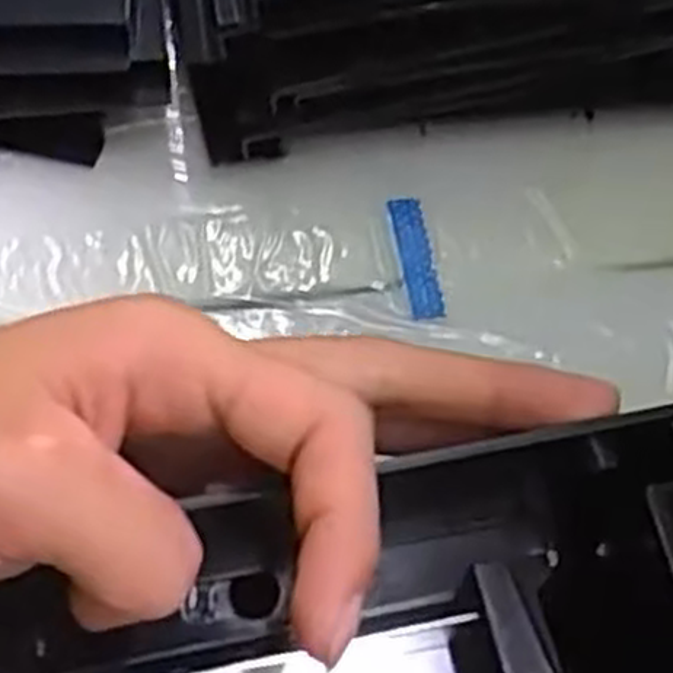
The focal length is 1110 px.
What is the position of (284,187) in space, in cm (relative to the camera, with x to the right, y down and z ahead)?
(-1.9, -5.5, 40.1)

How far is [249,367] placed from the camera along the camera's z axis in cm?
20.5

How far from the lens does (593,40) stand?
0.390m

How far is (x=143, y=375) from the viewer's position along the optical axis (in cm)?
20.1

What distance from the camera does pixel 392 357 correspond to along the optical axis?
0.743ft

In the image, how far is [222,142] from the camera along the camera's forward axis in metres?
0.390

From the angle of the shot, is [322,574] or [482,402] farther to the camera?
[482,402]

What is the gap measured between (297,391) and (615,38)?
0.247m

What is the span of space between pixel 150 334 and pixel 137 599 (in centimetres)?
4.8

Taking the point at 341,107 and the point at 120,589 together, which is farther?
the point at 341,107

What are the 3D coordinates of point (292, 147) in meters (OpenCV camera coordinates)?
(-0.016, -0.069, 0.399)

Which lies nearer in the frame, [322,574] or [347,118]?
[322,574]

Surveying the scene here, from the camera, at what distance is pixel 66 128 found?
392 millimetres

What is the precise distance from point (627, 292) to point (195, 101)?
16.9 centimetres

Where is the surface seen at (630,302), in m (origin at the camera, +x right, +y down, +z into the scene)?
(0.105, -0.012, 0.399)

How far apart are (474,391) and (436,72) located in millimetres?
191

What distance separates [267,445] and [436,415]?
0.139ft

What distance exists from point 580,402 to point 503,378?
0.016m

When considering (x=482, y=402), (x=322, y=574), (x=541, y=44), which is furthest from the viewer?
(x=541, y=44)

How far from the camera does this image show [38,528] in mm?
183

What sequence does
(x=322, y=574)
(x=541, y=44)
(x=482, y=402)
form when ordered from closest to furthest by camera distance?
(x=322, y=574)
(x=482, y=402)
(x=541, y=44)

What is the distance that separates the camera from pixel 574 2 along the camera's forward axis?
377 millimetres

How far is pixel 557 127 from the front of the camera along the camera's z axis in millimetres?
409
